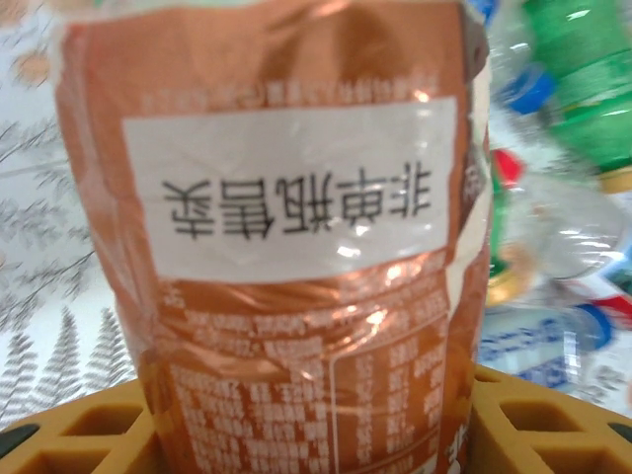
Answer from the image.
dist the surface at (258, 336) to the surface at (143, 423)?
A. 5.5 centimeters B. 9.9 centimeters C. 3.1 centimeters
C
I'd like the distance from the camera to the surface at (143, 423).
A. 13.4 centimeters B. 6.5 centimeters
B
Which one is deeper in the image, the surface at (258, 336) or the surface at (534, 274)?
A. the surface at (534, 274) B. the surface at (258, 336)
A
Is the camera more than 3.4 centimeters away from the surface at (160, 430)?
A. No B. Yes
B
